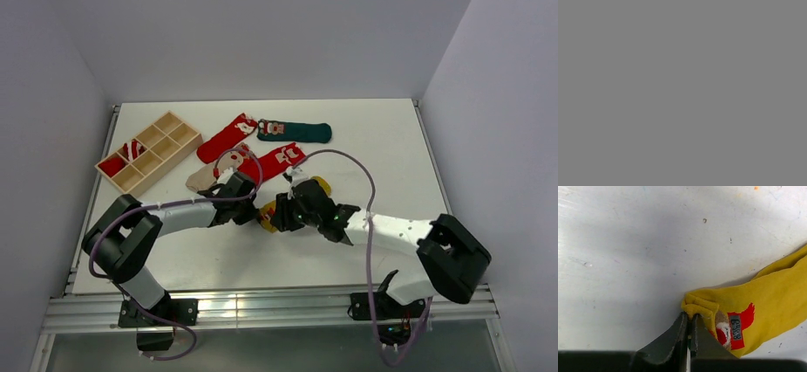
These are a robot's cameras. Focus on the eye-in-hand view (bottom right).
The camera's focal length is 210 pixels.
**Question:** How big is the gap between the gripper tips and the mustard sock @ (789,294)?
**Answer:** That's about 95 mm.

